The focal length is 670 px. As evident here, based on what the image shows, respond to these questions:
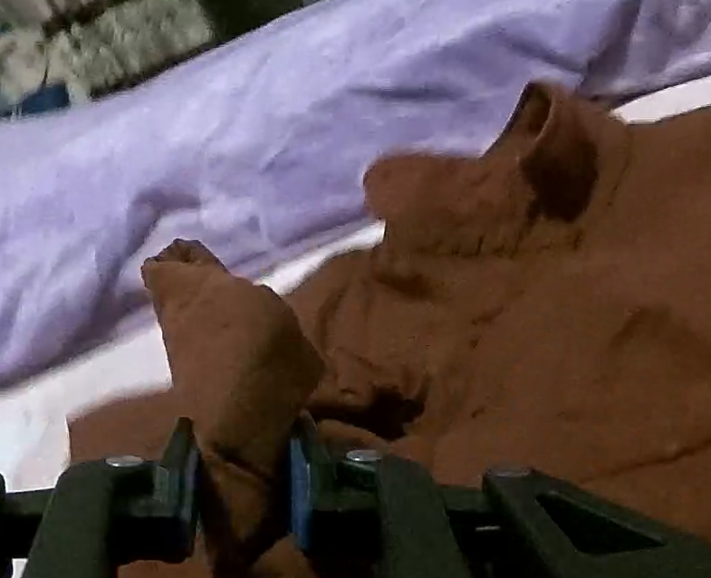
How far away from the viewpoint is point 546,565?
0.228 feet

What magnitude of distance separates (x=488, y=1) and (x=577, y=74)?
0.141 m

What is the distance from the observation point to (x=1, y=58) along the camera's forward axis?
2.024 m

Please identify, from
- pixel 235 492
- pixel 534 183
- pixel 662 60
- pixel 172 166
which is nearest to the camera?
pixel 235 492

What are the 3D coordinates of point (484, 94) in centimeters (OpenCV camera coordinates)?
(8.4, -12.2, 41.2)

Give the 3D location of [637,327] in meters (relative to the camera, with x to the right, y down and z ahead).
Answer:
(0.104, 0.014, 0.233)

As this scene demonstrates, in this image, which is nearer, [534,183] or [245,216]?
[534,183]

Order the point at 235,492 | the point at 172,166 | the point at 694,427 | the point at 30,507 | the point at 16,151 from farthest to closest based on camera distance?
the point at 16,151 → the point at 172,166 → the point at 694,427 → the point at 235,492 → the point at 30,507

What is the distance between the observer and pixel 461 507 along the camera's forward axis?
0.091 meters

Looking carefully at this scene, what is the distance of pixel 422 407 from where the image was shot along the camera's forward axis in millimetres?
255

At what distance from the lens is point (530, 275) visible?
0.295 m

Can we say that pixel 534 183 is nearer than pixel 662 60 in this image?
Yes

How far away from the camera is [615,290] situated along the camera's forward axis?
25.2 cm

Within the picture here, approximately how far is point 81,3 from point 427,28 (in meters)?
1.944

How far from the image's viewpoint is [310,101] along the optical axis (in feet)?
1.517

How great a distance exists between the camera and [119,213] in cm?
46.1

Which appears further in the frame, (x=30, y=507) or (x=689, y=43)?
(x=689, y=43)

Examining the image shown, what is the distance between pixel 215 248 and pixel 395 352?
19.1cm

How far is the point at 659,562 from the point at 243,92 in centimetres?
59.0

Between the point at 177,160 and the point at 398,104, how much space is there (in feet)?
0.560

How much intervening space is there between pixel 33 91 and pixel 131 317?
198.9cm

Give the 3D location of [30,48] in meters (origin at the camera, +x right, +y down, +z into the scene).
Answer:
(-1.101, -0.836, 2.019)

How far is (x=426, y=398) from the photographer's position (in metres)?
0.257
